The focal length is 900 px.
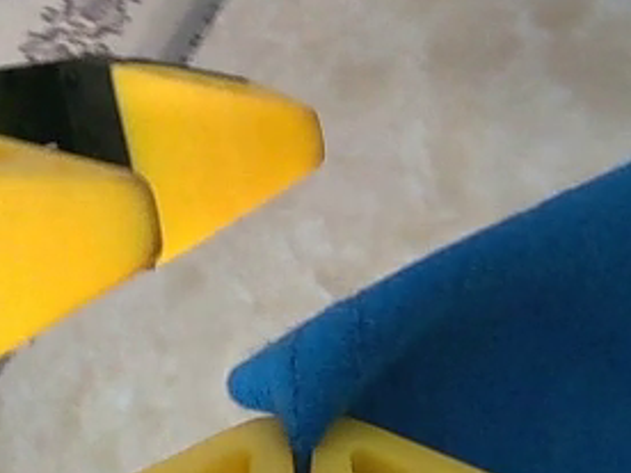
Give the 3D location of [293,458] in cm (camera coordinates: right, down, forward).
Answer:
(-0.2, 2.0, 8.3)

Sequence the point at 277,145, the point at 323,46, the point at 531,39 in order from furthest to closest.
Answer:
the point at 323,46 → the point at 531,39 → the point at 277,145

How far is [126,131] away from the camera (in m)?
0.244

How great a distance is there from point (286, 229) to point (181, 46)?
0.297m

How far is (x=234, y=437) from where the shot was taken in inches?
3.43

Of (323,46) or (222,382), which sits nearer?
(222,382)

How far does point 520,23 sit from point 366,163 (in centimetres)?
12.3

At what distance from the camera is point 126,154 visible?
0.805 feet

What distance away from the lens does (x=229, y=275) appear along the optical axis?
1.944ft

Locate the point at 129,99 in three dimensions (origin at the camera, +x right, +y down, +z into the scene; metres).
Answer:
(-0.051, -0.037, 0.241)

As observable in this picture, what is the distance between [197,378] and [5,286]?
0.439 metres

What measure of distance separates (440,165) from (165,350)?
224mm

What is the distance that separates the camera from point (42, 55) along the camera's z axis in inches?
29.84

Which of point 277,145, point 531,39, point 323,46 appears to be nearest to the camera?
point 277,145

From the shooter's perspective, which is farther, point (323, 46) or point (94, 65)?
point (323, 46)

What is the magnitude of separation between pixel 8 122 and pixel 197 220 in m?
0.056

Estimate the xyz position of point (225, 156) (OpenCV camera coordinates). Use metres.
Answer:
(-0.024, -0.021, 0.236)

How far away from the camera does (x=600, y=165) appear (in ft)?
1.439

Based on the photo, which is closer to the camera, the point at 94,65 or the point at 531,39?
the point at 94,65

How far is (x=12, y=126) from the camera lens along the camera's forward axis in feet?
0.753

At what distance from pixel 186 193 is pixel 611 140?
0.269m

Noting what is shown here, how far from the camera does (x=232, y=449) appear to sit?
0.279 ft

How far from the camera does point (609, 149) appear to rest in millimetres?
439
